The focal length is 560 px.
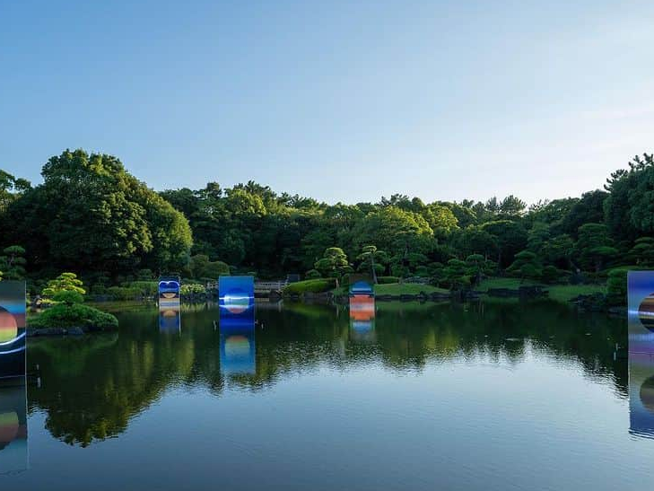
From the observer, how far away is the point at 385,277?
4210cm

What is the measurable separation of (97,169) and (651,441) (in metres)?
40.0

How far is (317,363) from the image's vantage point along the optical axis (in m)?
13.3

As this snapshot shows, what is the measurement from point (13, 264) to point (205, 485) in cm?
3418

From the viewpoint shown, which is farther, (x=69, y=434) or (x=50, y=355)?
(x=50, y=355)

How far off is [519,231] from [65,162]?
35.2m

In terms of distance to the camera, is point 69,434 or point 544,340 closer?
point 69,434

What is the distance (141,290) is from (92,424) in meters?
29.4

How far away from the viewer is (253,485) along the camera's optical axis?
581cm

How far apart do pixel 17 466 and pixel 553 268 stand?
3872 centimetres

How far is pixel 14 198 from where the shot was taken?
43371 mm

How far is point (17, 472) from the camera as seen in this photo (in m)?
6.11

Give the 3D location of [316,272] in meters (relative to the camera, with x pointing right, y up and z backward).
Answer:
(-0.84, -2.01, -41.37)

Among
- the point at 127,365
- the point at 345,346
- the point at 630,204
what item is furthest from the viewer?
the point at 630,204

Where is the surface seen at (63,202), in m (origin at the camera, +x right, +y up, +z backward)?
(-18.53, 3.01, -38.53)

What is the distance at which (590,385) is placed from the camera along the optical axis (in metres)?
10.8

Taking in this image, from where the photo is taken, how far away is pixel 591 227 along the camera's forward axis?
39.9 meters

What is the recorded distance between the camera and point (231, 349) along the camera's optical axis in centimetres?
1542

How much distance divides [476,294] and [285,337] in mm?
22923

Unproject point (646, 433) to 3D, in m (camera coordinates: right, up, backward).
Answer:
(4.25, -2.52, -7.77)

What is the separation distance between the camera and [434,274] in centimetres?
4012

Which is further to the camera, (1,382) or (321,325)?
(321,325)

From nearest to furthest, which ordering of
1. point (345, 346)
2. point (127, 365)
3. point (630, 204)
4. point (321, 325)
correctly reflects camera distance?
point (127, 365) < point (345, 346) < point (321, 325) < point (630, 204)
